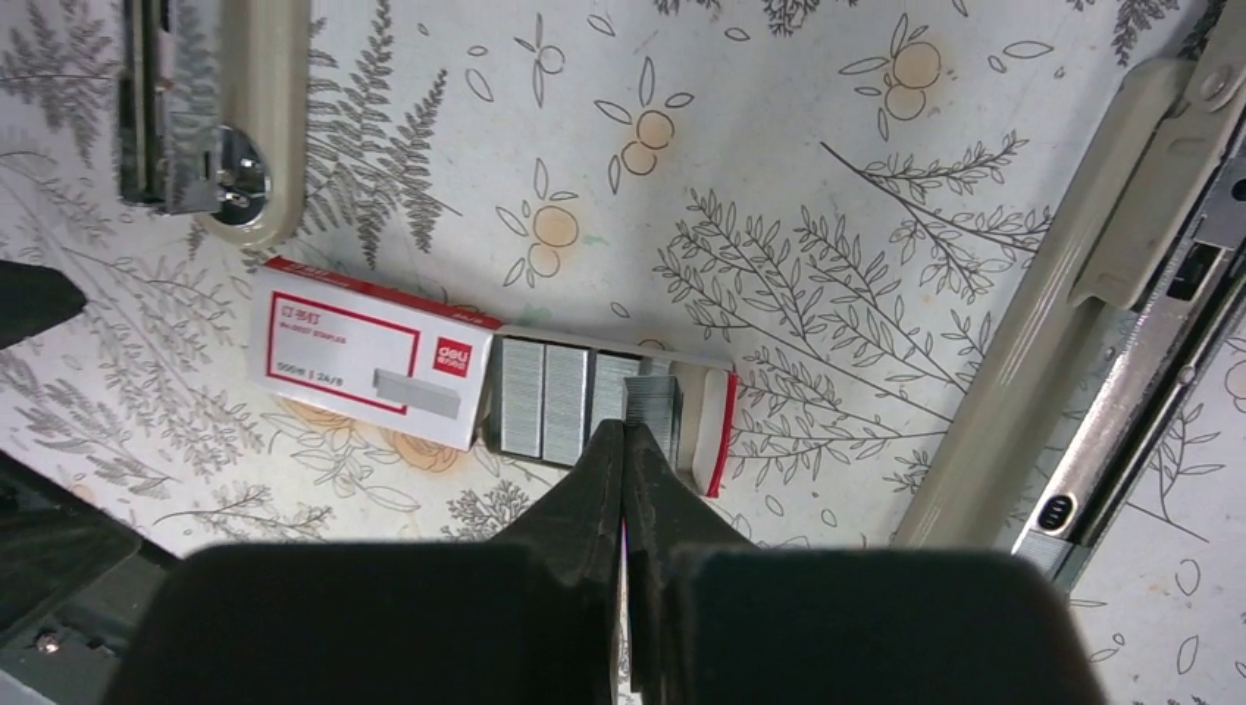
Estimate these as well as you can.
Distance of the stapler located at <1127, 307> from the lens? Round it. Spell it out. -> Twelve centimetres
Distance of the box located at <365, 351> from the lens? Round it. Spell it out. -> Eighteen centimetres
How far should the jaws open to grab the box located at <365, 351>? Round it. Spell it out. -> Four centimetres
